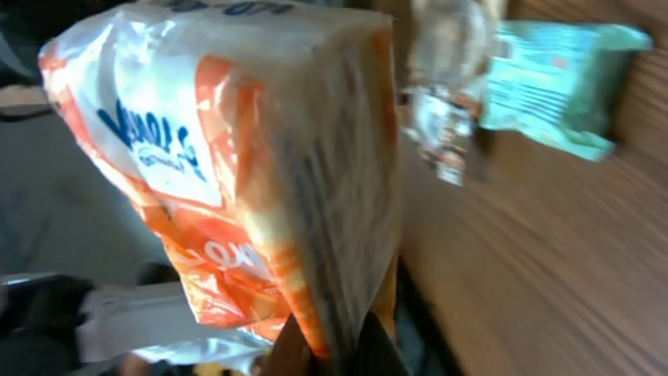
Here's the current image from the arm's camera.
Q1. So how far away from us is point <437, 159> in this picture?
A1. 36.7 cm

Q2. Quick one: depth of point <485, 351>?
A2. 39.0 cm

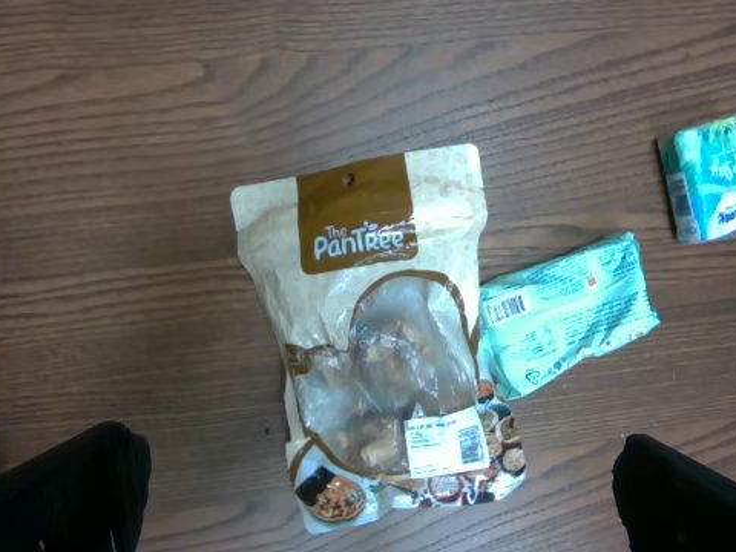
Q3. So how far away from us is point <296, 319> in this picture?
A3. 29.6 cm

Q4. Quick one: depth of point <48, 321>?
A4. 31.3 cm

